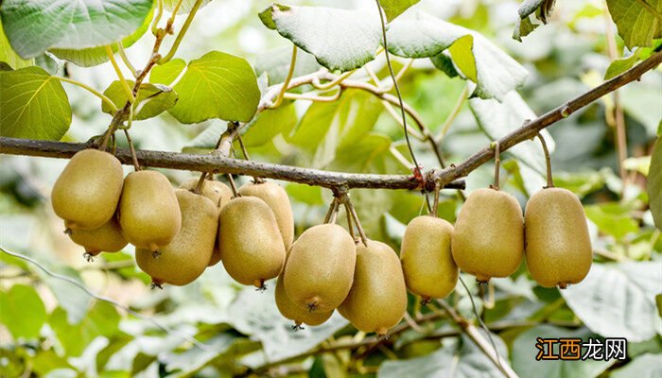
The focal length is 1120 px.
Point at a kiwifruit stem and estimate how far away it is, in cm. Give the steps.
Pixel: (547, 162)
Edge pixels: (539, 132), (551, 187)
Apparent size = sqrt((551 - 539)^2 + (187 - 132)^2) = 56 px
True size: about 3.9 cm
Distance = focal length * true size / apparent size = 1120 * 3.9 / 56 = 78.0 cm
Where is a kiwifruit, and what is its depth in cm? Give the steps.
Pixel: (557, 238)
Edge pixels: (550, 188), (563, 287)
Apparent size = sqrt((563 - 550)^2 + (287 - 188)^2) = 100 px
True size: about 6.6 cm
Distance = focal length * true size / apparent size = 1120 * 6.6 / 100 = 73.9 cm
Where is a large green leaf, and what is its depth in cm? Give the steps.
Pixel: (461, 51)
Edge pixels: (391, 23), (523, 82)
Apparent size = sqrt((523 - 391)^2 + (82 - 23)^2) = 145 px
True size: about 10.9 cm
Distance = focal length * true size / apparent size = 1120 * 10.9 / 145 = 84.2 cm
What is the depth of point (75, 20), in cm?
65.1
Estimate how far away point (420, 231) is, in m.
0.76
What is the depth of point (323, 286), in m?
0.71
